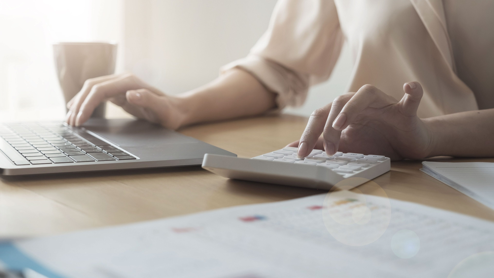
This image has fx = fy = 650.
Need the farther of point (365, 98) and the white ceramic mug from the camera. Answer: The white ceramic mug, I'd say.
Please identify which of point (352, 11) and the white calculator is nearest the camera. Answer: It's the white calculator.
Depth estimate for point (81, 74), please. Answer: Approximately 36.5 inches.
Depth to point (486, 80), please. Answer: Its depth is about 32.5 inches.
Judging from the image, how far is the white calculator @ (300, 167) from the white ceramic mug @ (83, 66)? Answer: It comes to 18.6 inches.
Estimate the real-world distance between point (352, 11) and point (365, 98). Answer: About 11.6 inches apart.
